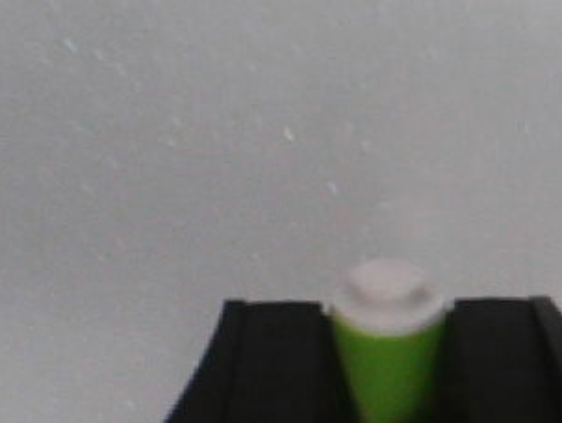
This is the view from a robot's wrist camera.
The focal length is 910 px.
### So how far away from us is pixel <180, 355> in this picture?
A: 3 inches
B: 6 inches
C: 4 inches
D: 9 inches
B

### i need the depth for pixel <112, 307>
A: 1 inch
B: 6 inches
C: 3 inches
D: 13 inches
B

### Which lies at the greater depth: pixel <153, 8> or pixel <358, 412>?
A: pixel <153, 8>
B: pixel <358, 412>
A

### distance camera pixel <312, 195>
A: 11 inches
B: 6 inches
B

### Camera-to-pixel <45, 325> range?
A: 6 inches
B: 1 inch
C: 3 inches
A

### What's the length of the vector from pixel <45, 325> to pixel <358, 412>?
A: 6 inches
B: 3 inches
B

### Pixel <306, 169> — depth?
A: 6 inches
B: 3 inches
A

